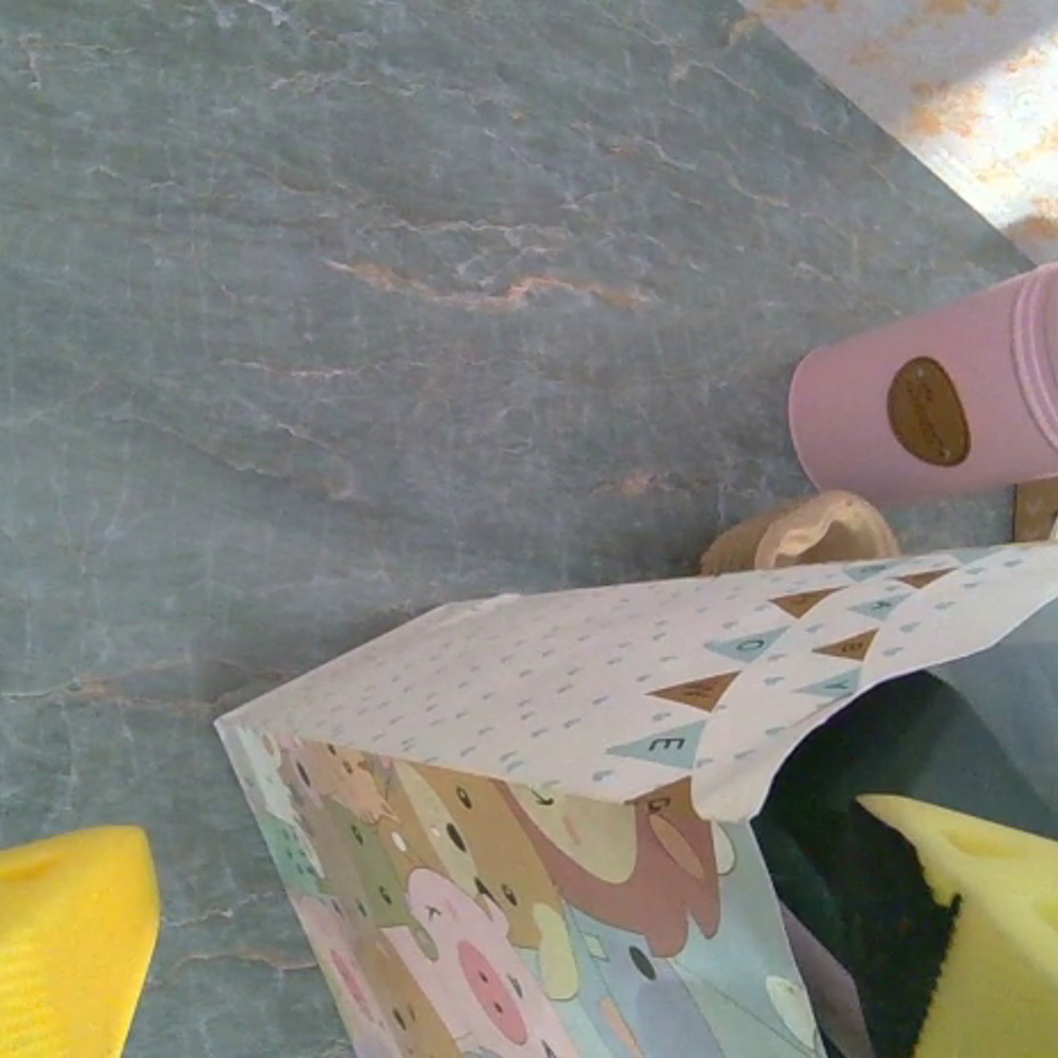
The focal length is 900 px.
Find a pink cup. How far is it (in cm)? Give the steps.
Position in the image: (956, 397)
Edge pixels: (923, 313), (971, 491)
Span in the image = √((971 - 923)² + (491 - 313)²) = 184 px
True span ≈ 9.7 cm
Distance = focal length · true span / span in the image = 900 · 9.7 / 184 = 47.4 cm
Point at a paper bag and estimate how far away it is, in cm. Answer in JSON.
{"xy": [505, 796], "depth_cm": 15.4}
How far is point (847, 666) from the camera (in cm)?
13.7
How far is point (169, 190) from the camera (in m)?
0.360
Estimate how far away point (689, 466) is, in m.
0.482
